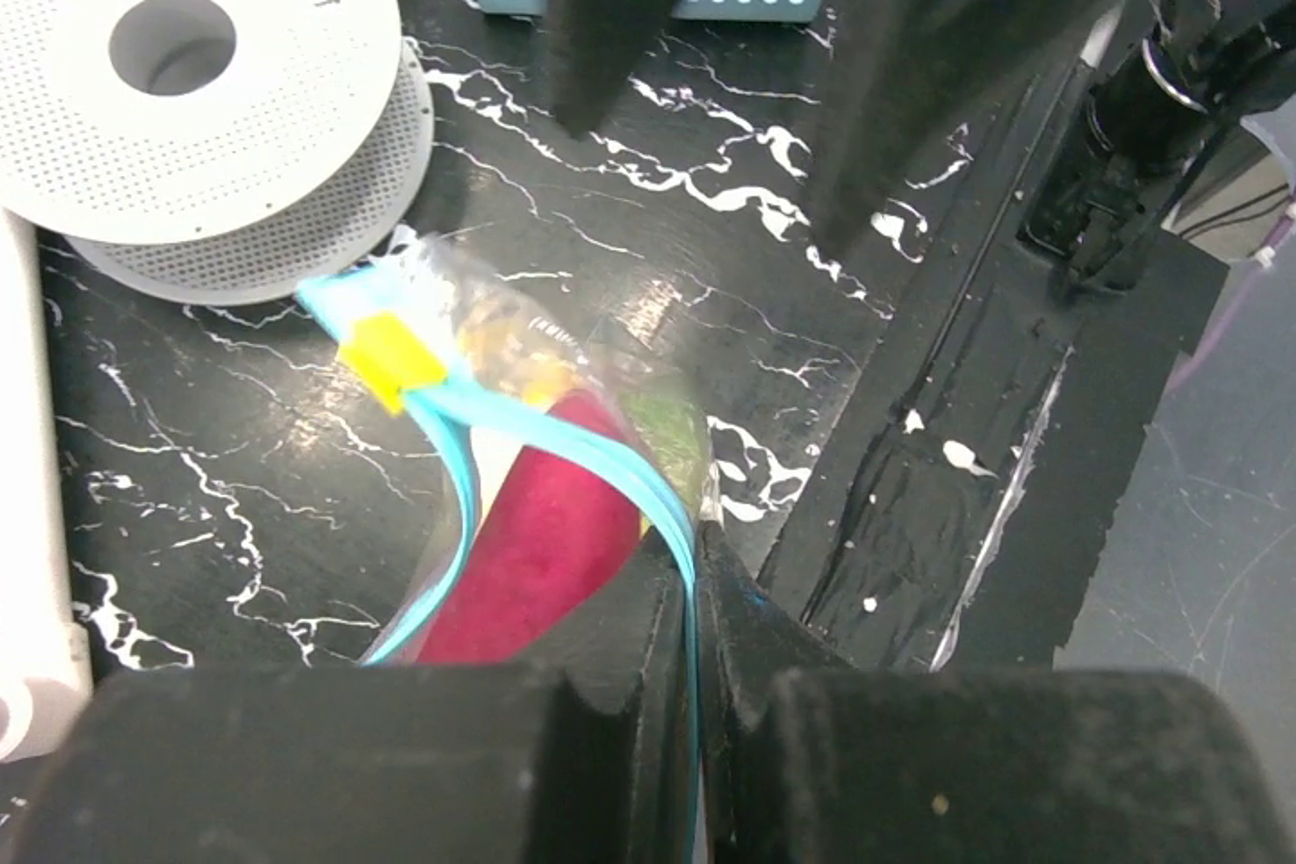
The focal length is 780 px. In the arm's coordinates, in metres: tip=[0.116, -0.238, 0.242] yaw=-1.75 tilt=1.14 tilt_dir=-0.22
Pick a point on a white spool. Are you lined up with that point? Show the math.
White spool: at (128, 166)
Going straight down, the gripper lands at: (651, 602)
Gap right in the picture ≈ -0.228 m
Gap up in the picture ≈ 0.176 m
Picture right, in the arm's axes = (cos(yaw), sin(yaw)) = (cos(-1.75), sin(-1.75)) = (-0.178, -0.984)
Picture up, in the arm's axes = (-sin(yaw), cos(yaw)) = (0.984, -0.178)
Move = gap right × picture right + gap up × picture up = -0.228 × (-0.178, -0.984) + 0.176 × (0.984, -0.178) = (0.214, 0.193) m
New position = tip + move = (0.116, -0.238) + (0.214, 0.193) = (0.330, -0.045) m
Distance to move = √(0.214² + 0.193²) = 0.288 m
Lined up (within 0.02 m)? 0.288 ≥ 0.02, so no
